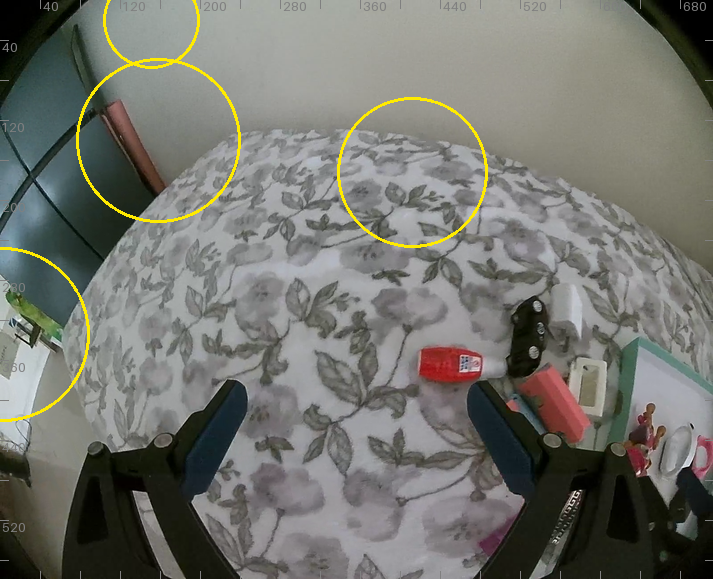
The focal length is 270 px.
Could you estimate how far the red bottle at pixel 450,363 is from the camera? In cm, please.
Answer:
20.0 cm
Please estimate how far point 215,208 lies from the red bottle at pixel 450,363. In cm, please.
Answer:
42.4 cm
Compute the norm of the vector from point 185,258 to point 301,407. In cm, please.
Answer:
28.8 cm
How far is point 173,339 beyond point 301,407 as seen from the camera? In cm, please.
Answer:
5.7 cm
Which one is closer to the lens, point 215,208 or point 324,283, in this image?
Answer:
Point 324,283
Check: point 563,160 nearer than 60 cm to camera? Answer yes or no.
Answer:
Yes
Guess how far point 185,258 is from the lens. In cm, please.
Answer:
34.6 cm
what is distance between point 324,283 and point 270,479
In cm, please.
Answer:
19.4 cm
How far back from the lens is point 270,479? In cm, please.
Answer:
19.0 cm
